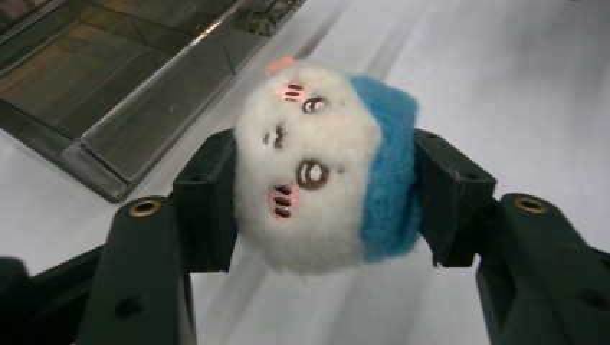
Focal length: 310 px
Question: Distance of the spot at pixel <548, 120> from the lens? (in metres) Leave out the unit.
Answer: 0.193

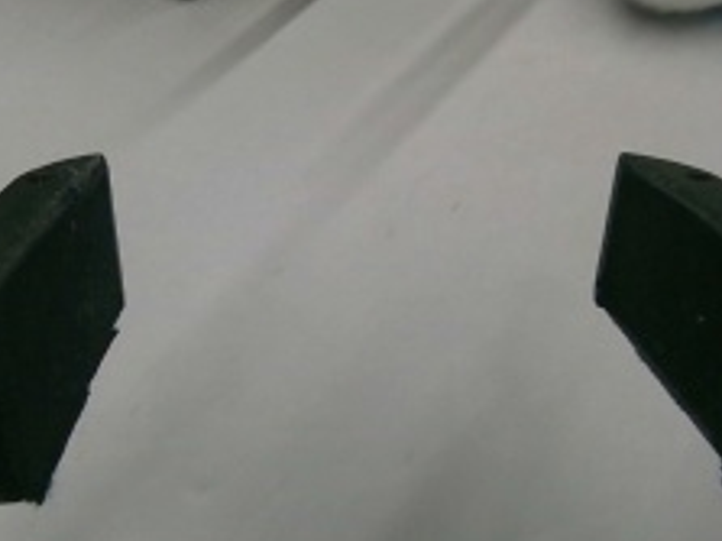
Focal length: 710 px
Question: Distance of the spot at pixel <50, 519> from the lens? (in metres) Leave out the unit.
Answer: 0.154

